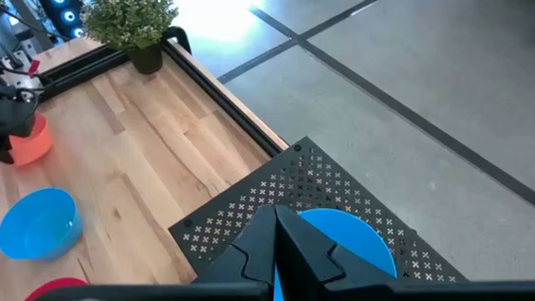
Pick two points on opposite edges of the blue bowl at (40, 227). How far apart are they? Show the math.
True span ≈ 12.2 cm
Edge pixels: (0, 224), (81, 224)
Span in the image = 81 - 0 = 81 px
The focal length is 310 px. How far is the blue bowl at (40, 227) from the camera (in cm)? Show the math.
Depth = focal length · true span / span in the image = 310 · 12.2 / 81 = 46.7 cm
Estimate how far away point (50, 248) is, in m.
0.451
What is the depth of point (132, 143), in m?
0.605
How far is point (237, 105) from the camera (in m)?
0.623
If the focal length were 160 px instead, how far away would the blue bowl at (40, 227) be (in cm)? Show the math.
Depth = focal length · true span / span in the image = 160 · 12.2 / 81 = 24.1 cm
